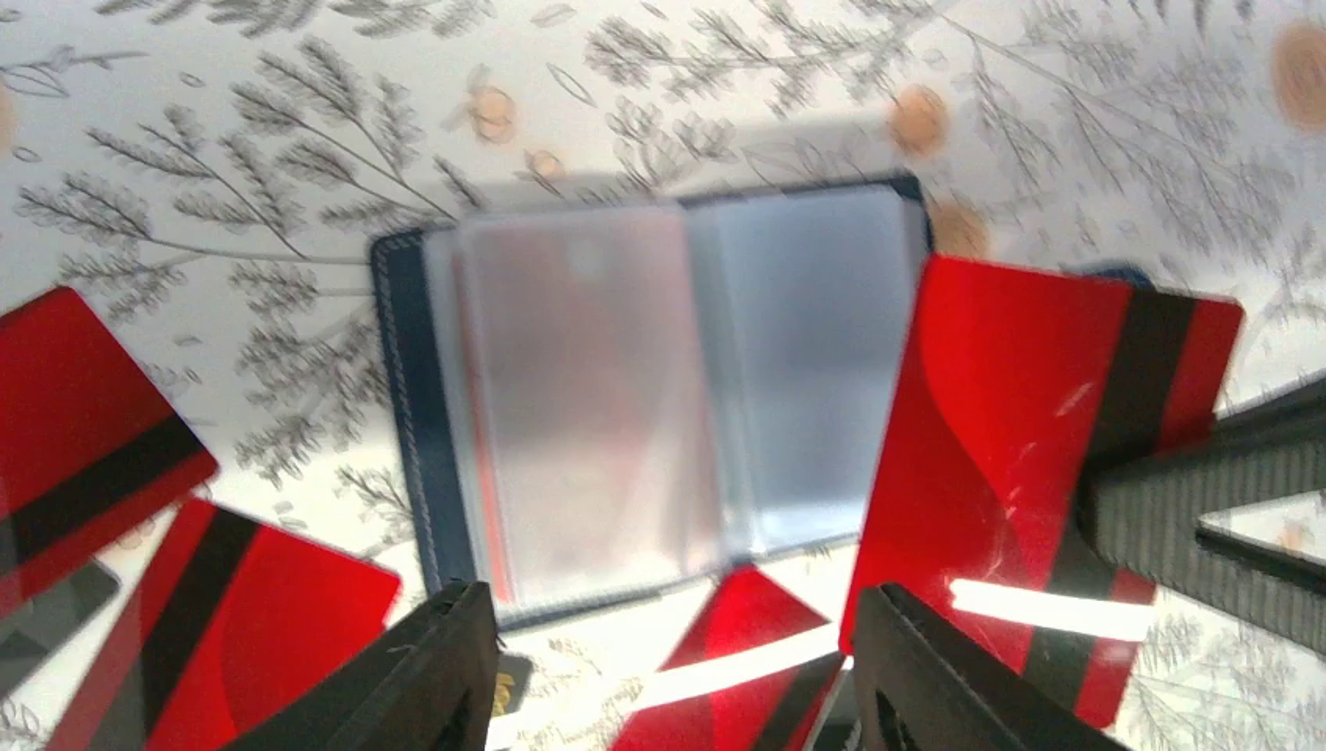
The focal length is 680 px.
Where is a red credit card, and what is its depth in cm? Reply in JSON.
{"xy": [103, 454], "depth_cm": 15.1}
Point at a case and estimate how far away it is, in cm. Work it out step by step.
Pixel: (641, 351)
Edge pixels: (641, 203), (704, 573)
Size in pixels = sqrt((704 - 641)^2 + (573 - 203)^2) = 375 px
Actual size ≈ 9.8 cm
Depth = focal length * actual size / size in pixels = 680 * 9.8 / 375 = 17.8 cm
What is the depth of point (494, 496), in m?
0.165
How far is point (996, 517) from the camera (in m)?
0.129
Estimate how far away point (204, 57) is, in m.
0.157
